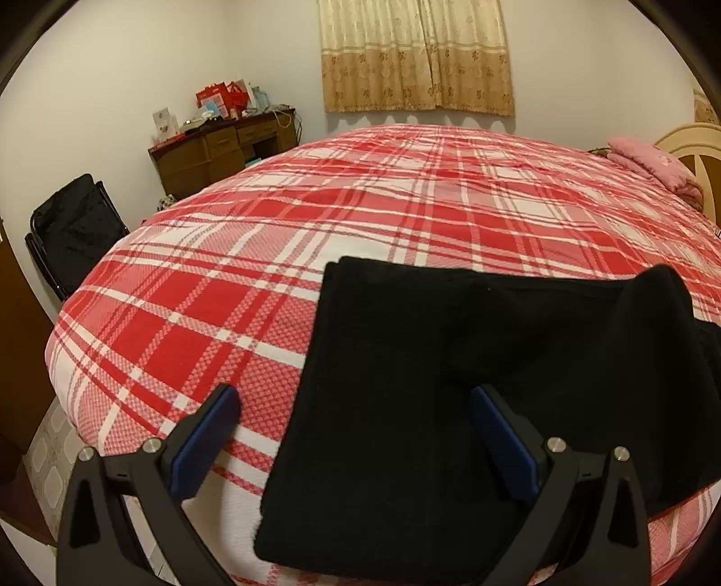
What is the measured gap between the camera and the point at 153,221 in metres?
0.276

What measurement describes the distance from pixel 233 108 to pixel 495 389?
7.288 feet

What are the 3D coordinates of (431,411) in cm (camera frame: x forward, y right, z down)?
(9.3, 2.9, 3.7)

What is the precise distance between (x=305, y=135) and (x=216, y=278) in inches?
97.54

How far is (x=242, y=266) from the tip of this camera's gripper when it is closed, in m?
0.101

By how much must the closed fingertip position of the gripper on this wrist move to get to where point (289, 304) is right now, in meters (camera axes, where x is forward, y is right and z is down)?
(0.011, -0.032, -0.037)

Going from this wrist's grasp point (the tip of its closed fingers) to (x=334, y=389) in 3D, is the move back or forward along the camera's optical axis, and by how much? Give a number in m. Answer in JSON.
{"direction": "back", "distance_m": 0.036}

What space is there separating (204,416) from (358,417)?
53mm

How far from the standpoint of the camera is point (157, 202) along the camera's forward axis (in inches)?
58.54

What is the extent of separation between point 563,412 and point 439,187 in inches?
10.67

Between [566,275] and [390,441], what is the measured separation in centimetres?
17.1

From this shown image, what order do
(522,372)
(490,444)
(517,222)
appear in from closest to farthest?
(490,444) → (522,372) → (517,222)

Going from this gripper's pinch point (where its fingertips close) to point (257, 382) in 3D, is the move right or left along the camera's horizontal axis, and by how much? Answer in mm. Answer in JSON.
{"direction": "left", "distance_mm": 39}

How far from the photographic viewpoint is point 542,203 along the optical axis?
25.1cm

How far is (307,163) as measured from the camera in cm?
38.7

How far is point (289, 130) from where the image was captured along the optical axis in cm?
192.8

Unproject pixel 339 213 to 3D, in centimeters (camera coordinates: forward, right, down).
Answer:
(22.4, -1.0, -8.0)

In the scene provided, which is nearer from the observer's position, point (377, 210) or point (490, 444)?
point (490, 444)

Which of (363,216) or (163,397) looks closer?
(163,397)

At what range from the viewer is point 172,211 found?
0.945 feet

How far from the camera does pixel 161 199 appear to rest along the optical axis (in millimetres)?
1488

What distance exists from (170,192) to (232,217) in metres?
1.868

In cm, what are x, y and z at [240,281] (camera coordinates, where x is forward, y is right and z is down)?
(15.7, -6.7, -1.6)

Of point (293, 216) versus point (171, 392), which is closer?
point (171, 392)

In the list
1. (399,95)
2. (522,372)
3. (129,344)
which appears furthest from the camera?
(399,95)

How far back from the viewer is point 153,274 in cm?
16.6

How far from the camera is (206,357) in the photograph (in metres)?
0.118
